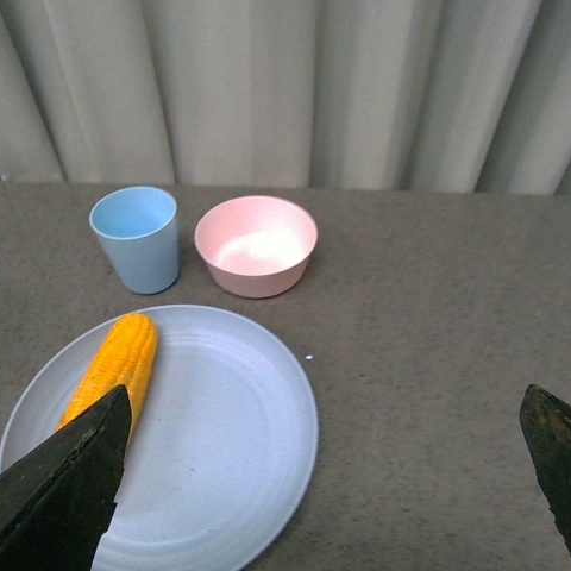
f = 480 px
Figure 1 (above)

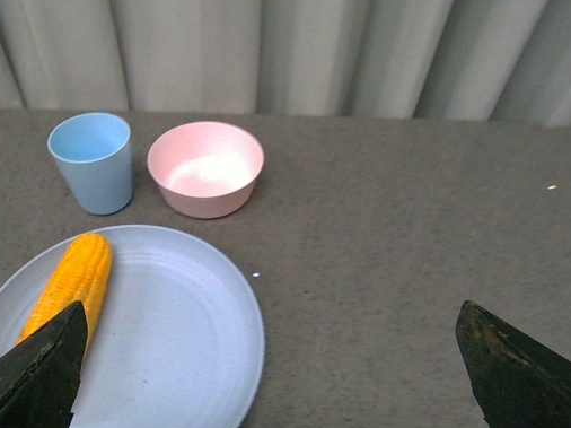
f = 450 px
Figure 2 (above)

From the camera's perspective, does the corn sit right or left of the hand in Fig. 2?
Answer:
Left.
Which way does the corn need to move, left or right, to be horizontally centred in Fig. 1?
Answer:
Right.
